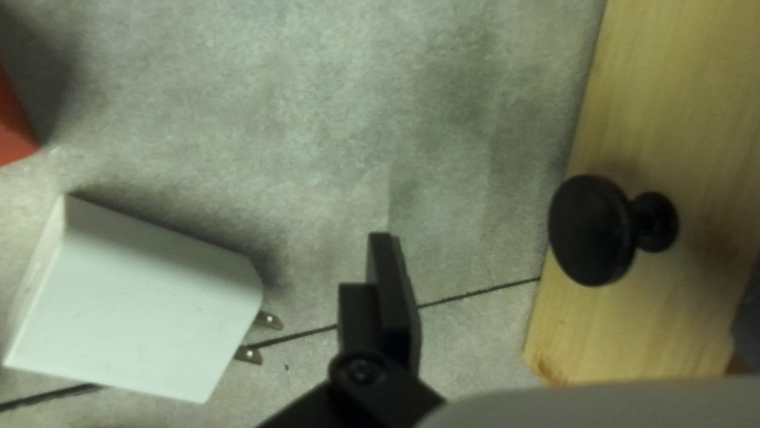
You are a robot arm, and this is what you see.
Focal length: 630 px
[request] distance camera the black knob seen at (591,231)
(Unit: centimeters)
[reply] I'd say 17.8 cm.
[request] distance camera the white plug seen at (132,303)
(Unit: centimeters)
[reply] I'd say 14.8 cm.
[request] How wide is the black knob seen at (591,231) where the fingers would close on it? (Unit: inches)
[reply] roughly 1.3 in
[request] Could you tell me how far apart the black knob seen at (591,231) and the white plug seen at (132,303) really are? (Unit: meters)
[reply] Straight line: 0.126 m.
